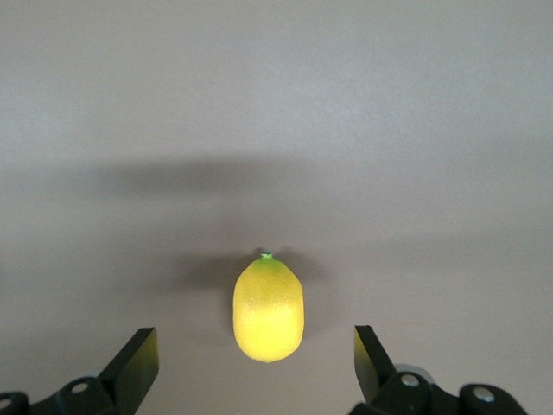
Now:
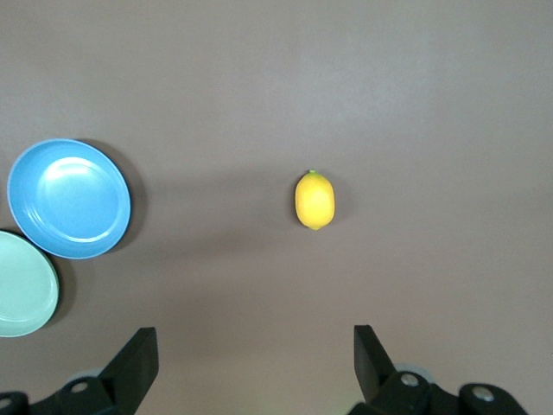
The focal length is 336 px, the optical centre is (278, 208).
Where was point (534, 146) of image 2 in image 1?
out of view
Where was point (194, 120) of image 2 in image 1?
[45, 145]
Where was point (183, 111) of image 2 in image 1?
[23, 126]
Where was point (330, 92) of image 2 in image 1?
[302, 109]
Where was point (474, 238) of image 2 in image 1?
[536, 372]
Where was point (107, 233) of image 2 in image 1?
out of view
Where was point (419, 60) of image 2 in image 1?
[468, 63]
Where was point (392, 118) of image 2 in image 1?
[412, 163]
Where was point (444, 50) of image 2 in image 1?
[515, 47]
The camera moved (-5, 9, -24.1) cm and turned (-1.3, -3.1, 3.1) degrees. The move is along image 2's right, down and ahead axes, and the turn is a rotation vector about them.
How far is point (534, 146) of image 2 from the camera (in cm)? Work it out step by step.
Same point in image 1: out of view, so can't triangulate
Estimated depth ~ 52.2 cm
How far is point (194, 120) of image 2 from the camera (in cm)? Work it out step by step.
Same point in image 1: (45, 145)
Lens distortion: small
With the camera's turn undone = (45, 145) rotated by (1.3, 3.1, -3.1) degrees = (67, 151)
Shift in x = 67 - 194 = -127 px
Pixels from centre = 67 - 278 = -211 px
Depth = (focal length * move right - pixels from centre * move ahead) / shift = (336 * (-5) - (-211) * (-24.1)) / (-127) = (-1680 - 5085.1) / (-127) = -6765.1 / (-127) = 53.3 cm
